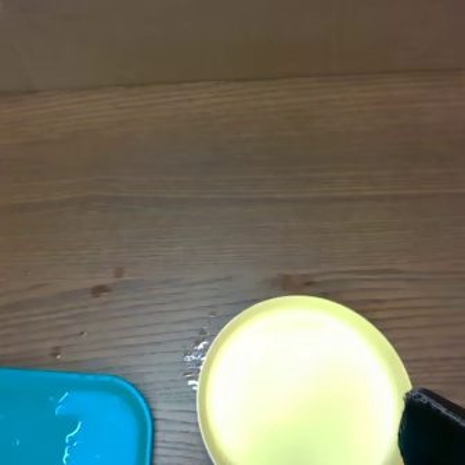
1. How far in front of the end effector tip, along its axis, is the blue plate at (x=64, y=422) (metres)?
Approx. 0.235 m.
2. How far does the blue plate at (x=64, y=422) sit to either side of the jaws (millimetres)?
That's 112 mm left.
